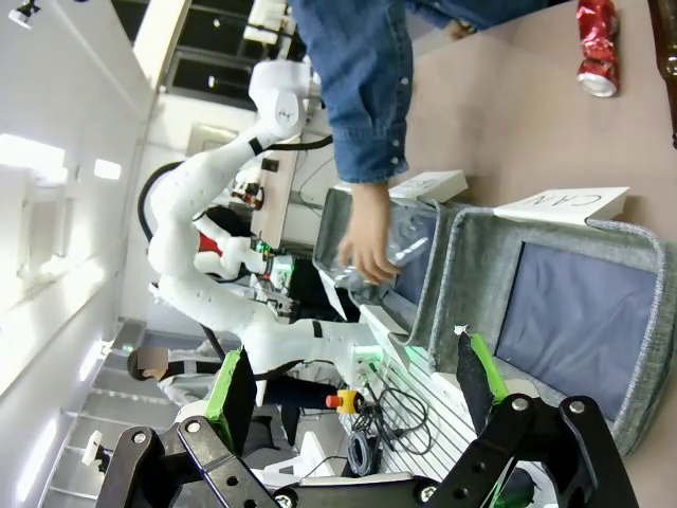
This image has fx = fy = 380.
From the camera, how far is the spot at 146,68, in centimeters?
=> I'd estimate 396.4 centimeters.
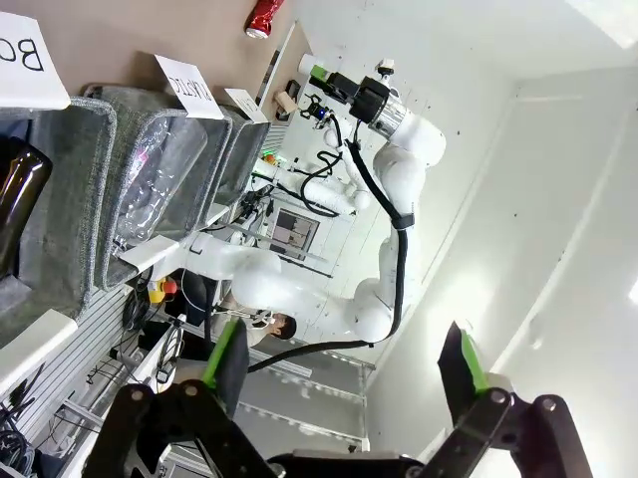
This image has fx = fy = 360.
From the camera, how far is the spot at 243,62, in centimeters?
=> I'd estimate 75.6 centimeters.
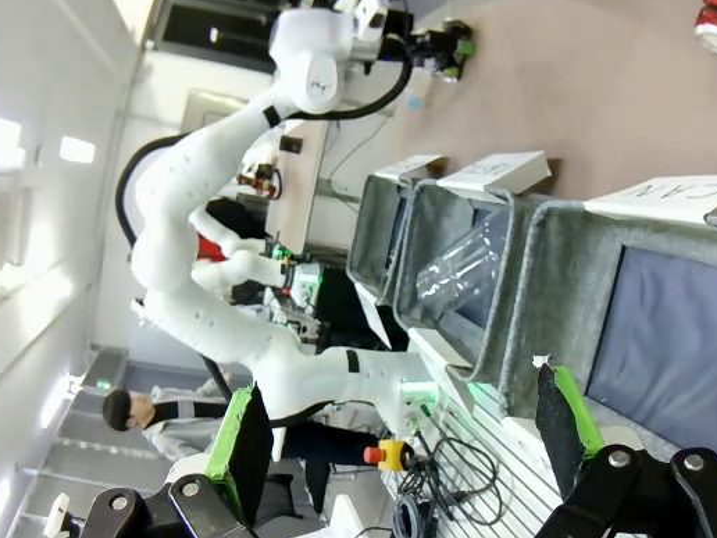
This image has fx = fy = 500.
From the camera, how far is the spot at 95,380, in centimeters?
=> I'd estimate 463.8 centimeters.
